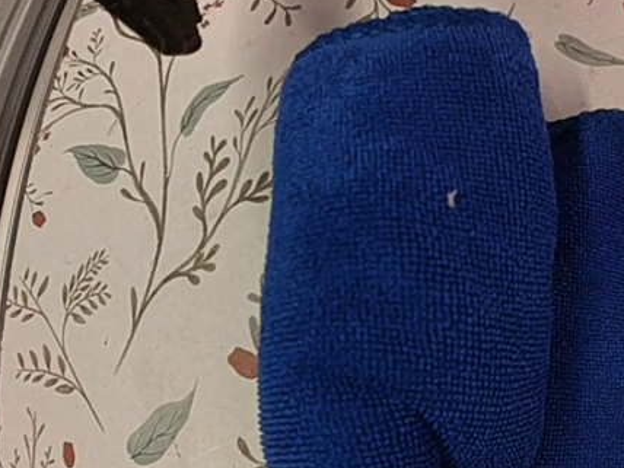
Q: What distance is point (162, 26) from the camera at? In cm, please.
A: 9.6
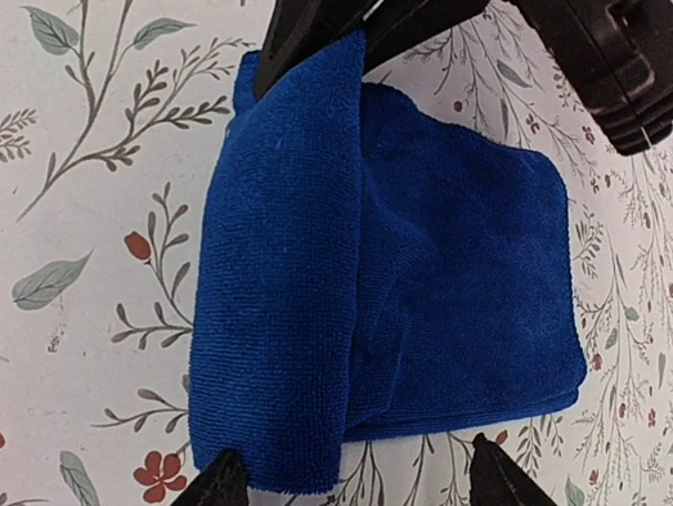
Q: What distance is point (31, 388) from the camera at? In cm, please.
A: 11.3
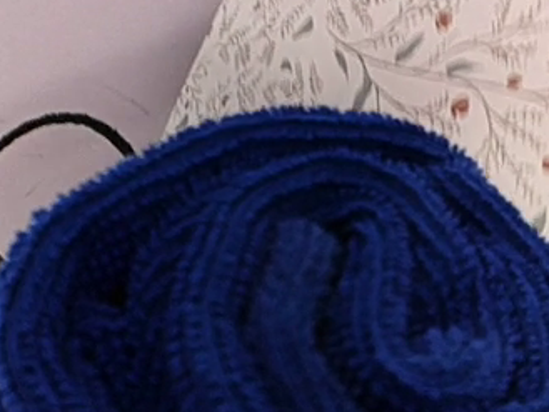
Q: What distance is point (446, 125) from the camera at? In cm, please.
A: 35.5
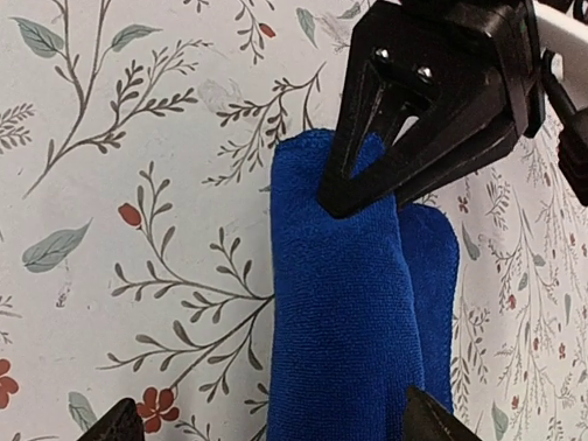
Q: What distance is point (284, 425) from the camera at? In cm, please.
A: 12.9
